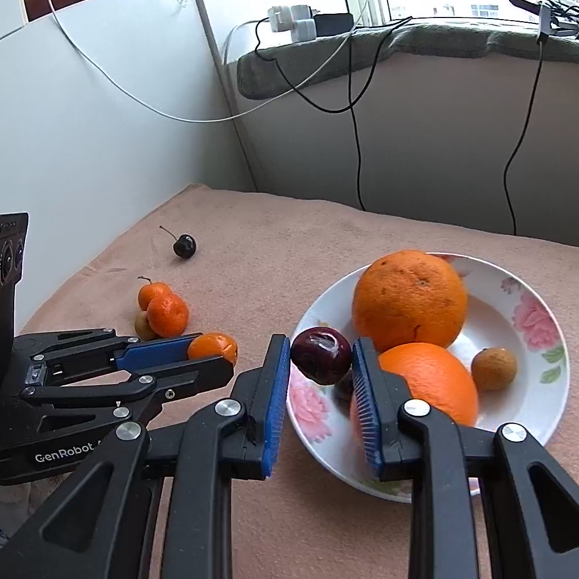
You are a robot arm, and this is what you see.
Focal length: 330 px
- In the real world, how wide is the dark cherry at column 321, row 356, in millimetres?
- 24 millimetres.
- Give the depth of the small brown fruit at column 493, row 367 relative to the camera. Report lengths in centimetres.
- 16.5 centimetres.
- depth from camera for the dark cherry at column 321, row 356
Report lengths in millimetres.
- 118 millimetres.
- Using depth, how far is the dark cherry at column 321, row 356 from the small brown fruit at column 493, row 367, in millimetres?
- 116 millimetres.
